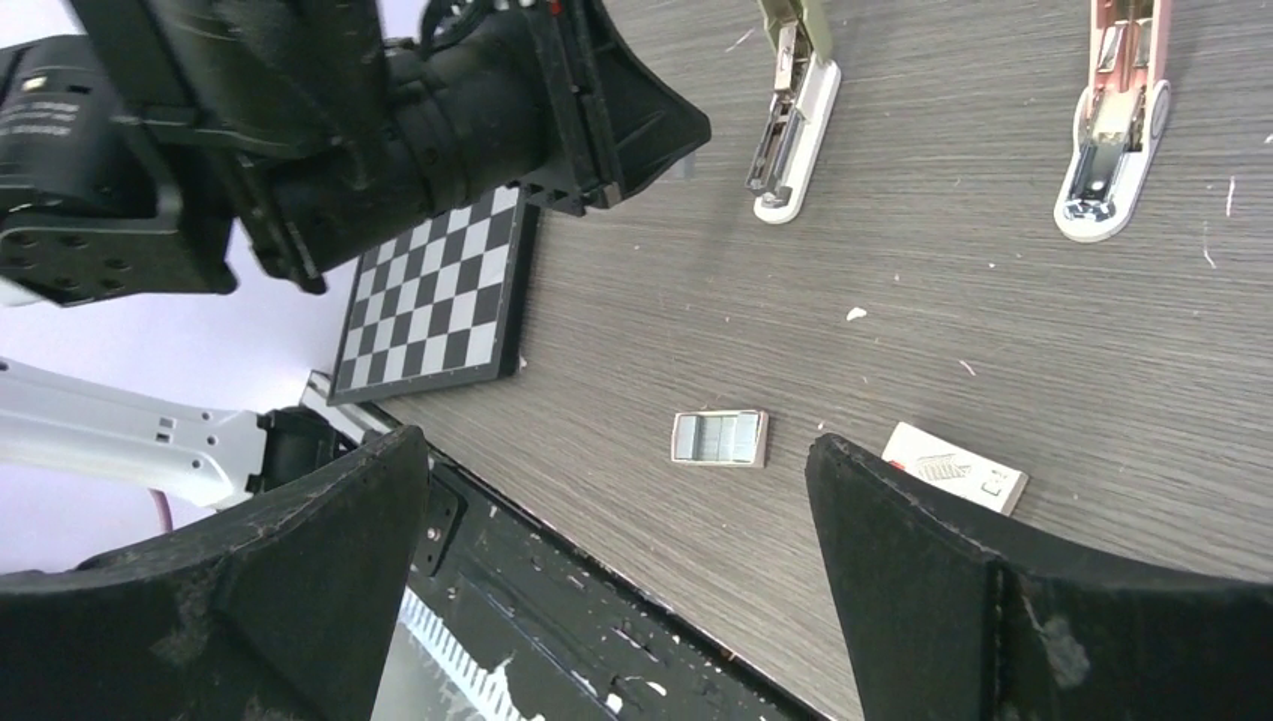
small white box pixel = <955, 467>
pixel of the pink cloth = can't see any pink cloth
